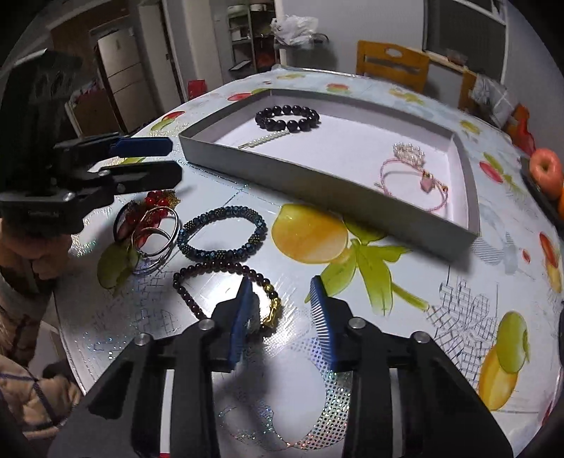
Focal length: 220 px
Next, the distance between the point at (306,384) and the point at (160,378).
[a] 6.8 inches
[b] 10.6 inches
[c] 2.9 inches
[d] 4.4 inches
c
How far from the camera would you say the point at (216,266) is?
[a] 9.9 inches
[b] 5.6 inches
b
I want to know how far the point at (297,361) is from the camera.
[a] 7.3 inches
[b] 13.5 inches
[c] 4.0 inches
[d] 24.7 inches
c
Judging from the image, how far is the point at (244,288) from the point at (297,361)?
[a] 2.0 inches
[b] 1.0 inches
a
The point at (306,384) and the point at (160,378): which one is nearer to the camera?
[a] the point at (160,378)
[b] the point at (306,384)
a
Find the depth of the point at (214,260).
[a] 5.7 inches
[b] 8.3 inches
a
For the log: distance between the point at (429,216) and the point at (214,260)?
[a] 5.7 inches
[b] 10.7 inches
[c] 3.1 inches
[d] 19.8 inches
a
